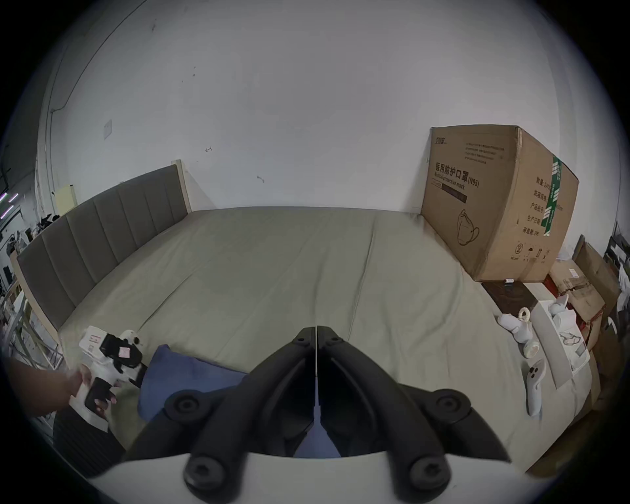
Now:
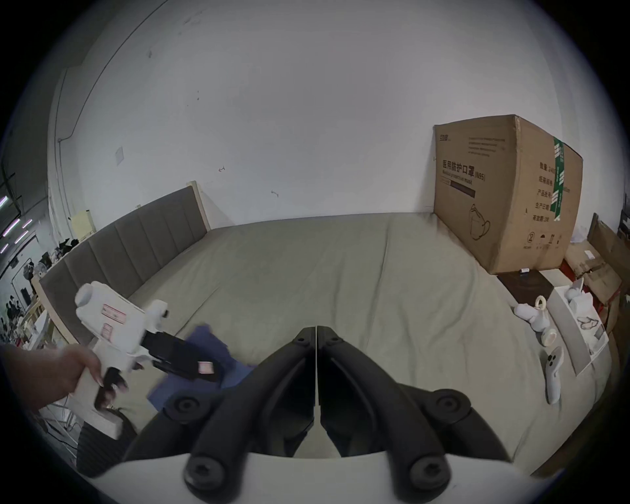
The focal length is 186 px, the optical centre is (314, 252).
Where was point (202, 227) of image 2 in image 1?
[182, 209]
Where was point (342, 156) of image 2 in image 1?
[334, 147]
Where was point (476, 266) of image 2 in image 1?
[461, 272]
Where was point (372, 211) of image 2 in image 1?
[359, 206]
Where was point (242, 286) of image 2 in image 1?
[218, 272]
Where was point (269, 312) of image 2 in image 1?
[244, 302]
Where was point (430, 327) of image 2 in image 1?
[412, 329]
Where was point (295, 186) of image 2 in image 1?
[282, 174]
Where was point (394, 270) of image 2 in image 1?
[378, 267]
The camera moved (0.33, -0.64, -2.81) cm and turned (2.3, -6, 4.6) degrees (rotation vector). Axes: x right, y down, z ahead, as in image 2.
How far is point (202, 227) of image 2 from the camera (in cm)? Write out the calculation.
Same point in image 1: (182, 209)
Lens distortion: too large to triangulate
Depth by eye ≈ 115.4 cm
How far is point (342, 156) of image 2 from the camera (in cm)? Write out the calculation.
Same point in image 1: (334, 147)
Lens distortion: too large to triangulate
Depth by eye ≈ 88.8 cm
